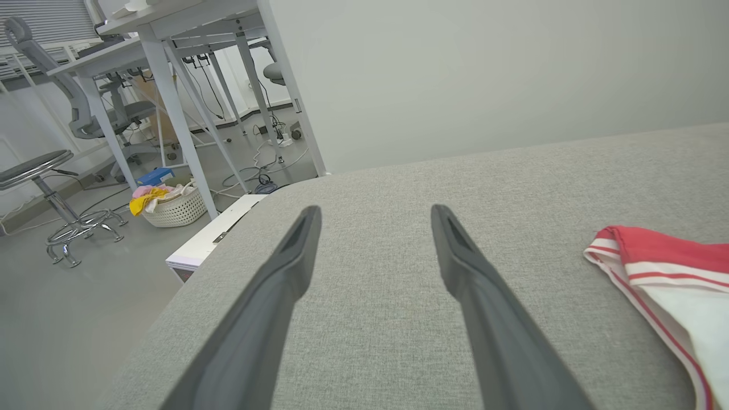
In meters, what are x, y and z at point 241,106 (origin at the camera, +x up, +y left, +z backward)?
(0.945, 1.301, -2.935)

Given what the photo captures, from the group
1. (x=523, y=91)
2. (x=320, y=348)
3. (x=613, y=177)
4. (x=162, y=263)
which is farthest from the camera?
(x=162, y=263)

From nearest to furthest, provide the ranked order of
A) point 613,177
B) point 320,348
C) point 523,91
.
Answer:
1. point 320,348
2. point 613,177
3. point 523,91

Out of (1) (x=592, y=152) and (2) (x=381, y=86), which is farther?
(2) (x=381, y=86)

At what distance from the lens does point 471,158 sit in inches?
17.15

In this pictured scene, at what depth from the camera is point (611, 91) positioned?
1.810 feet

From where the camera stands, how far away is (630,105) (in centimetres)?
55.8

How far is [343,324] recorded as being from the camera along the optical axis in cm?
23.7

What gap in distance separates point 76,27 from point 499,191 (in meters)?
3.519

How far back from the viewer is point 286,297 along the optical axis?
0.074m

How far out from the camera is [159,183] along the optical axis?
1.470m

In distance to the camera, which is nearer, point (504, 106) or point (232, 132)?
point (504, 106)

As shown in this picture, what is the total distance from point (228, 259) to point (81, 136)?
2.610m

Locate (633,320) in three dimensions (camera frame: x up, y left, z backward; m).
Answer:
(-0.085, -0.183, -0.179)

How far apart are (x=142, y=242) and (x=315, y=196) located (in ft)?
4.484

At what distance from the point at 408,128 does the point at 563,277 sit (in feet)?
1.724

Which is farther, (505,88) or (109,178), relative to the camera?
(109,178)

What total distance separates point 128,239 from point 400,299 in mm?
1735

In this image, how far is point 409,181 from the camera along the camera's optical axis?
40.9 centimetres

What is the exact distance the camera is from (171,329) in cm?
29.0

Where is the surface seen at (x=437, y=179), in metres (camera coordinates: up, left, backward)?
(0.024, -0.104, -0.394)

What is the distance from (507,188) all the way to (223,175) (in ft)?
5.972

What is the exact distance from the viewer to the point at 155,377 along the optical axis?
0.798ft
